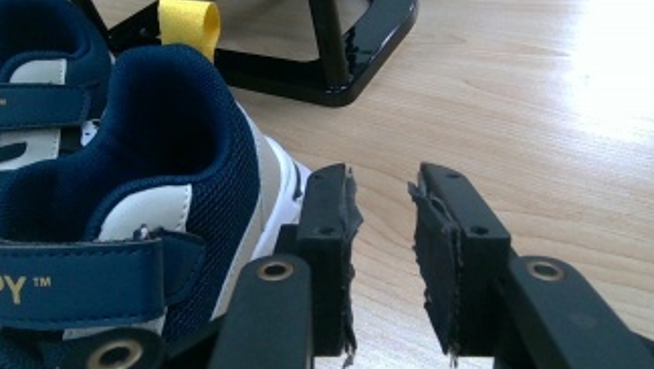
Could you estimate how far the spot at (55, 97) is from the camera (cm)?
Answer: About 21.1 cm
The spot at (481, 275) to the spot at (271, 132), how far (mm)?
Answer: About 226 mm
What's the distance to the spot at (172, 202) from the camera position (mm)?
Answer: About 134 mm
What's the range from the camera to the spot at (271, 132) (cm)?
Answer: About 28.7 cm
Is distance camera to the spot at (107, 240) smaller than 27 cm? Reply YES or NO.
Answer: YES
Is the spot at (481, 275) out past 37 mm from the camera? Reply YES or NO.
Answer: YES
